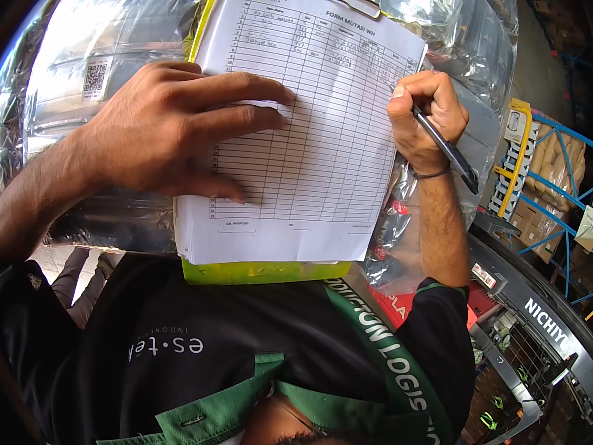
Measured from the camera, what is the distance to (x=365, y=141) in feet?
0.70

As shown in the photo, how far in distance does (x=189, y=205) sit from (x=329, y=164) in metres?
0.14

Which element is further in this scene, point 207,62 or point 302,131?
point 302,131

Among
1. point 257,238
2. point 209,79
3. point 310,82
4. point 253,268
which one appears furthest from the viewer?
point 253,268

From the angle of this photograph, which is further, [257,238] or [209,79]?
[257,238]

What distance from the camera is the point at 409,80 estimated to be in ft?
0.56

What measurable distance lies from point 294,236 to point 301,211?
3.0 cm

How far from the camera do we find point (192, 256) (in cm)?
21.4

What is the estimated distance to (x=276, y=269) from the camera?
0.28 m

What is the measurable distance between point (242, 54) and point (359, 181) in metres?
0.17

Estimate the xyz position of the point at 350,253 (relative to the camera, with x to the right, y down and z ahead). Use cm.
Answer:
(6.9, 4.0, 28.3)

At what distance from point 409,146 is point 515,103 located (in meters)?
3.96

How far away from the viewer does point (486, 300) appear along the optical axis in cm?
124.6

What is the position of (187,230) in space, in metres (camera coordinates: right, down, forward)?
(-0.106, 0.007, 0.202)

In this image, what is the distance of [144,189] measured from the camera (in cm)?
13.7

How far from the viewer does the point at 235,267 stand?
26.0 centimetres

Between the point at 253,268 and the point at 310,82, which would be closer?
the point at 310,82

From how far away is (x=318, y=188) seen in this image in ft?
0.73

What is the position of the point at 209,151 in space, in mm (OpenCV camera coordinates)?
(-73, -59, 174)

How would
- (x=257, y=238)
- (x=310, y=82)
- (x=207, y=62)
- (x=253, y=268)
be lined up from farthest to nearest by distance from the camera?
1. (x=253, y=268)
2. (x=257, y=238)
3. (x=310, y=82)
4. (x=207, y=62)

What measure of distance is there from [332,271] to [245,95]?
0.824 ft

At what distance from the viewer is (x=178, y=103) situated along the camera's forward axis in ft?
0.33

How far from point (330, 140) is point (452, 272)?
0.892ft
